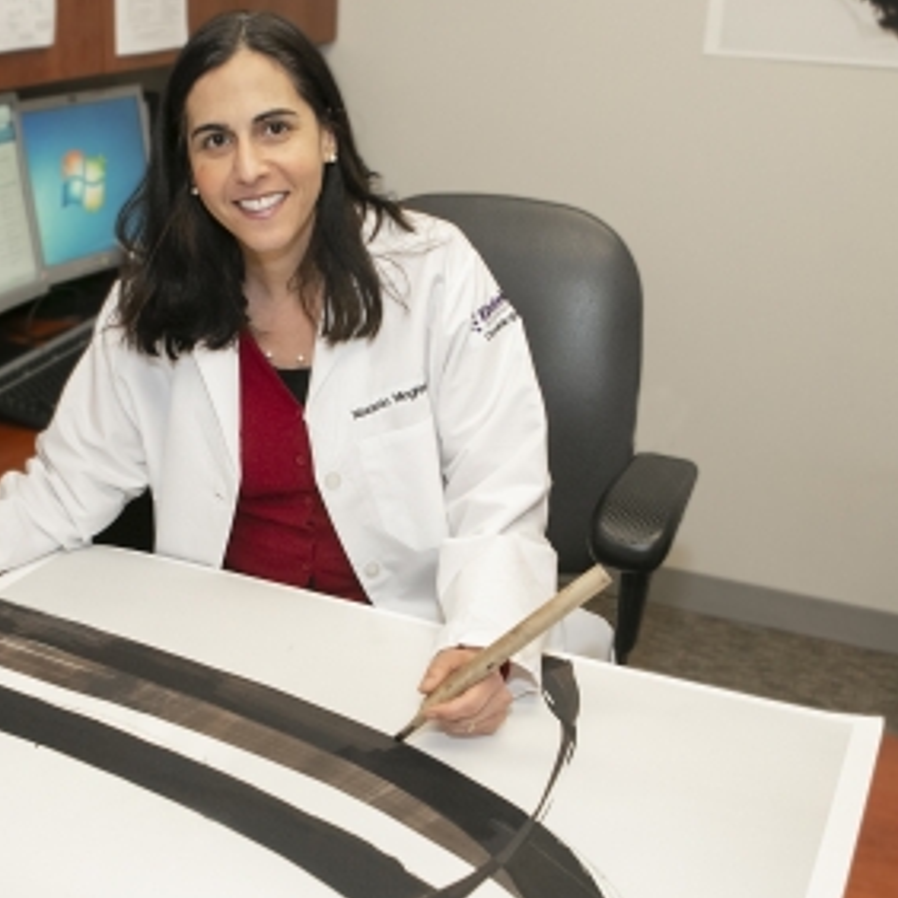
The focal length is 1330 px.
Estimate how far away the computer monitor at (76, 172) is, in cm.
213.1
